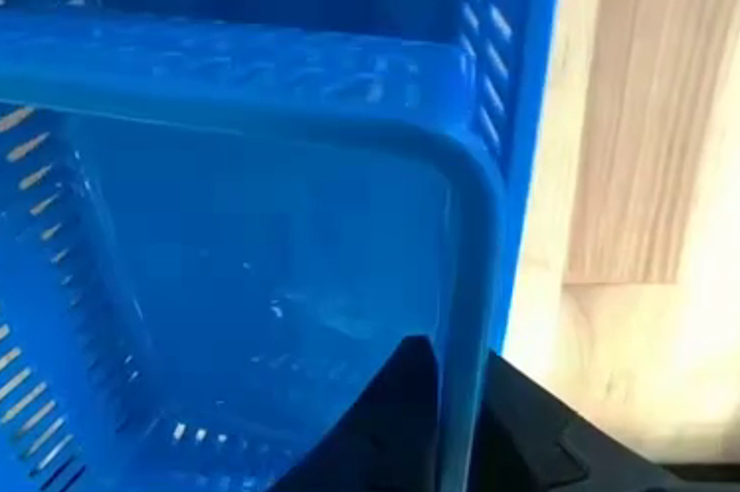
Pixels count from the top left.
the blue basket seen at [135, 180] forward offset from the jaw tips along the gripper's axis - 6.9 centimetres
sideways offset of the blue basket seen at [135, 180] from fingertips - 7.5 centimetres left
